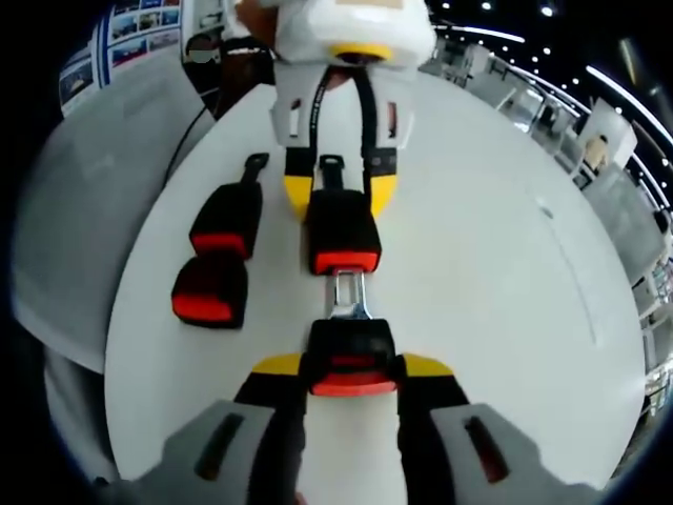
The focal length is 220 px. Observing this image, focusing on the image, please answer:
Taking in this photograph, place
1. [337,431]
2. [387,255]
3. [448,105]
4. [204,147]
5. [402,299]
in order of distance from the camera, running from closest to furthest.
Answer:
[337,431], [402,299], [387,255], [204,147], [448,105]

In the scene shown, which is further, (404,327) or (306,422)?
(404,327)

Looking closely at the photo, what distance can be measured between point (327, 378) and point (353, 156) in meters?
0.249

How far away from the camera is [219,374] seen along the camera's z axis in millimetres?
115

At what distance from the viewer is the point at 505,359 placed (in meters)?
0.136

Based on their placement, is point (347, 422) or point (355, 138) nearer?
point (347, 422)

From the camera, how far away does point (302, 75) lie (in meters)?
0.098

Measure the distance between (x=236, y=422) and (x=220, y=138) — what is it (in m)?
0.365

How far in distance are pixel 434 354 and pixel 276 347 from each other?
0.109 metres

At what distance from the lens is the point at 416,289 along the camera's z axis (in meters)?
0.166

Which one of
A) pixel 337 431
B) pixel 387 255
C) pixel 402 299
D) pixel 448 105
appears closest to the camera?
pixel 337 431

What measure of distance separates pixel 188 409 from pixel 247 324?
0.264 feet

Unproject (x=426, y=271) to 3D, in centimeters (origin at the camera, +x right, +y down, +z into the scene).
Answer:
(6.9, 1.2, 17.6)

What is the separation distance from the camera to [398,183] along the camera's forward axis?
238mm

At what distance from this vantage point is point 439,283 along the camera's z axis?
17.1cm

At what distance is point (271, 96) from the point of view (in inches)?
15.86

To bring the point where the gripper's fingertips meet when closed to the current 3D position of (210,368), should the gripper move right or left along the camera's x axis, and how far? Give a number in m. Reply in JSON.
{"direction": "left", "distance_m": 0.092}

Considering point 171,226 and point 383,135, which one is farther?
point 171,226

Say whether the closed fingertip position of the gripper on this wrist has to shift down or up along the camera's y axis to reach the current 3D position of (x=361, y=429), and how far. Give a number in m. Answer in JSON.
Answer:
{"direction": "down", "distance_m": 0.045}

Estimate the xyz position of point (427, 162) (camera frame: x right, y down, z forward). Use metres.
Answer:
(0.119, -0.134, 0.278)

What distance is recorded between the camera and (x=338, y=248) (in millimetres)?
145

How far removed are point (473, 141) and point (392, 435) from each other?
519 millimetres

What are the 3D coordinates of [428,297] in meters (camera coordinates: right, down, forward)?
(0.066, 0.031, 0.163)

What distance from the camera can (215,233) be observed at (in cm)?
13.7

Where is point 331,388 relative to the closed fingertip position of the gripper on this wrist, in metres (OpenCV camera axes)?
(-0.010, 0.007, -0.024)

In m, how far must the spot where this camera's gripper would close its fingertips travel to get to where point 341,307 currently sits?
0.034

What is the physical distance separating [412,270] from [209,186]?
0.748ft
